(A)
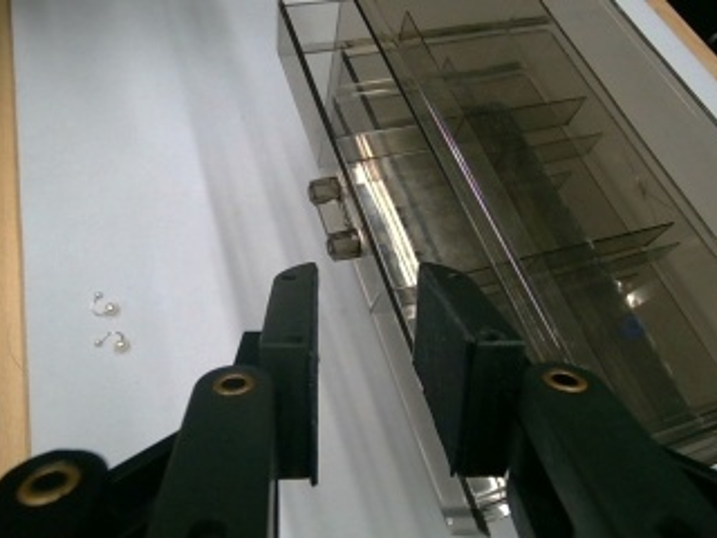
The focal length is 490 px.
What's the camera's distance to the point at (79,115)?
29.5 cm.

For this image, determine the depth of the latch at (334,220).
18.9 cm.

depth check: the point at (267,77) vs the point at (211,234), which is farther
The point at (267,77).

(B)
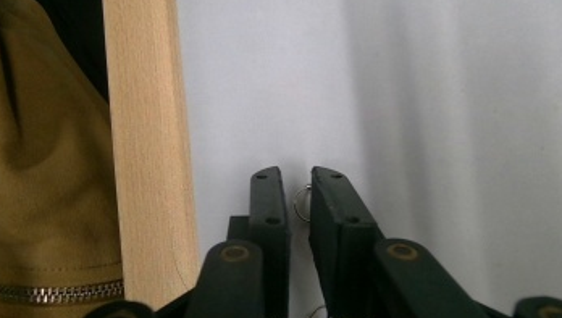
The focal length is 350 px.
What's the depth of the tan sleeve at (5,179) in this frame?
12.8 cm.

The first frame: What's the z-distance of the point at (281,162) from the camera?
30.4 cm.

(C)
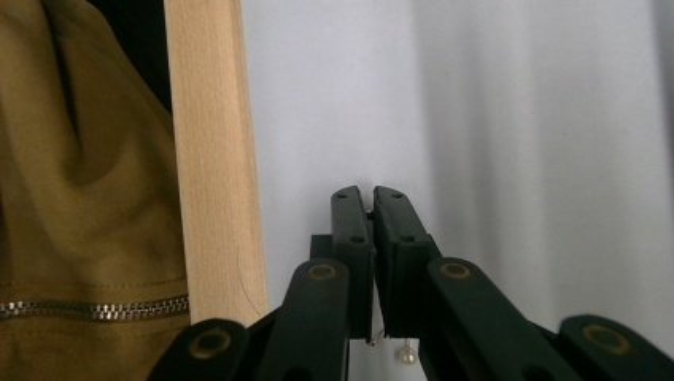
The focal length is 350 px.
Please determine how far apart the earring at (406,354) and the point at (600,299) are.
6.4 cm.

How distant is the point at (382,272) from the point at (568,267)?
7.1 cm.

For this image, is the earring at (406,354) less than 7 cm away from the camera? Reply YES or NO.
NO.

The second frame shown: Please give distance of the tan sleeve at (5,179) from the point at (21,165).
0.8 cm.

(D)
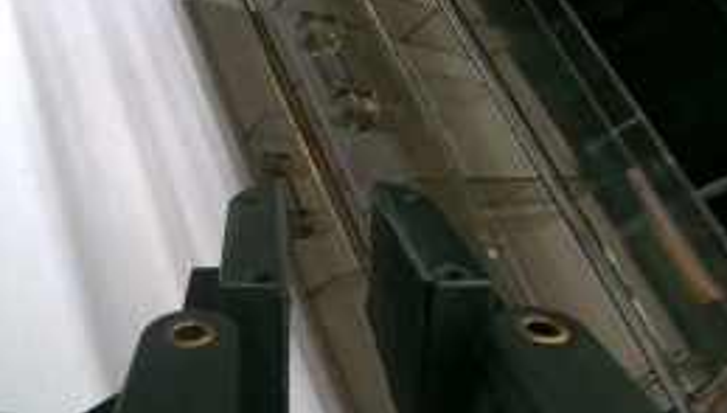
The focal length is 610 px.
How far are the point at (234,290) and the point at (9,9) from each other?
19.1 cm.

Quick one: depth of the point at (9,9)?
20.4 cm.

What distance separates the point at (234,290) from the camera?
7.3 cm.

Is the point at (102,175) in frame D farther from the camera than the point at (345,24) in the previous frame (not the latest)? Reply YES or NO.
YES.

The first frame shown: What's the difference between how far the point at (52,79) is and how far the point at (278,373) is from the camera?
23.1 cm.

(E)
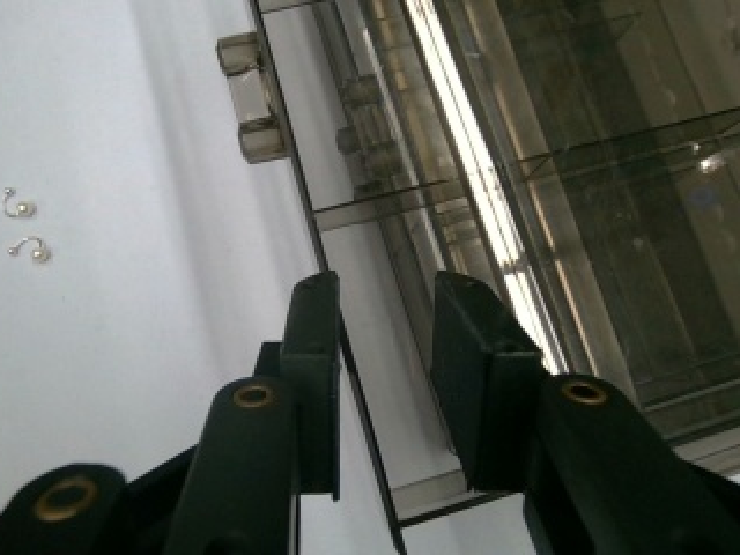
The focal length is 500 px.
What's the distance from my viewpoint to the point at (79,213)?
20.7 cm.

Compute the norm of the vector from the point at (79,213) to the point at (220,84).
8.4 cm.

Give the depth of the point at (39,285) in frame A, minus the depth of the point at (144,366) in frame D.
18.2 cm.

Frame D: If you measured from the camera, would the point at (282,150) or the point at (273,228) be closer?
The point at (273,228).

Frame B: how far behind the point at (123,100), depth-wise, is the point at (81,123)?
2.6 cm.

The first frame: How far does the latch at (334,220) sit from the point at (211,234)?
11.3 cm.

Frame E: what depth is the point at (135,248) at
20.7 cm.

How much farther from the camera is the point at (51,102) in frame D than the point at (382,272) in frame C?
11.8 cm.

